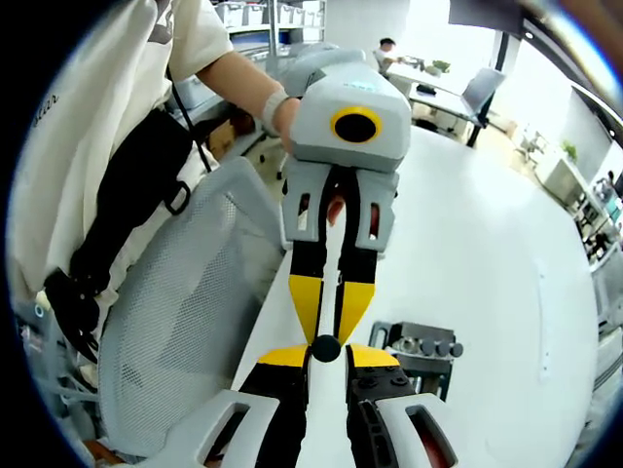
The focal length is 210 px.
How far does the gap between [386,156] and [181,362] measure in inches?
12.50

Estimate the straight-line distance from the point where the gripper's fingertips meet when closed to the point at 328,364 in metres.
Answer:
0.155

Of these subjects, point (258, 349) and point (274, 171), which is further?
point (274, 171)

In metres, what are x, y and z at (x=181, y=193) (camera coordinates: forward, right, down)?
(0.190, -0.157, -0.062)

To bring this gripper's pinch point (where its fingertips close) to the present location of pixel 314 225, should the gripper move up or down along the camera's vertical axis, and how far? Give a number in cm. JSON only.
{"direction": "up", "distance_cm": 7.7}

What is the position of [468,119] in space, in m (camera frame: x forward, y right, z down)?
(0.514, 0.553, -0.481)

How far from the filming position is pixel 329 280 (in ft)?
1.020

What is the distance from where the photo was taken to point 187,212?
0.211 metres

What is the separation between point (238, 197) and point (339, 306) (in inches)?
8.92

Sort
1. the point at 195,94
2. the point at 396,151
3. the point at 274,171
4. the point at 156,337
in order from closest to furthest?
the point at 396,151
the point at 156,337
the point at 195,94
the point at 274,171

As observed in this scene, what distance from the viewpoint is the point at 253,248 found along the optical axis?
326mm

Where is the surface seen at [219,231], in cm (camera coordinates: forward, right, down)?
(27.1, -14.5, -2.4)

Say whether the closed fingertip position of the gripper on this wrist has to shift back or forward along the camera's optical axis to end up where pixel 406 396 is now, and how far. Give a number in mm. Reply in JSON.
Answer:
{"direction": "back", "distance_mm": 72}

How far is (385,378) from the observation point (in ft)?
0.229

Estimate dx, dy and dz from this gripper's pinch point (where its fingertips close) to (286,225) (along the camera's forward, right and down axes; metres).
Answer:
(0.011, -0.027, -0.077)

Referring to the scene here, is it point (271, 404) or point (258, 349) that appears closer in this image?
point (271, 404)

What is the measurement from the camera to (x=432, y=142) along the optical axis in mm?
547

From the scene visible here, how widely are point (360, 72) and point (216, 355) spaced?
361 mm

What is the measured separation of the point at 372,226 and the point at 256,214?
0.218m

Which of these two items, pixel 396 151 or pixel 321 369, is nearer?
pixel 396 151

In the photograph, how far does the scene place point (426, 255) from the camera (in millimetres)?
333

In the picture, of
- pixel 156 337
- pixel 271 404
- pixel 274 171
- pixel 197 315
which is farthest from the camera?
pixel 274 171

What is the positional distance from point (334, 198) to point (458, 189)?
17.06 inches

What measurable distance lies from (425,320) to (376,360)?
0.239 m

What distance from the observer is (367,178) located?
14.1 centimetres

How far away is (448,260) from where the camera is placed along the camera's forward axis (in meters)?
0.327

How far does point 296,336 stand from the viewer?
0.267 m
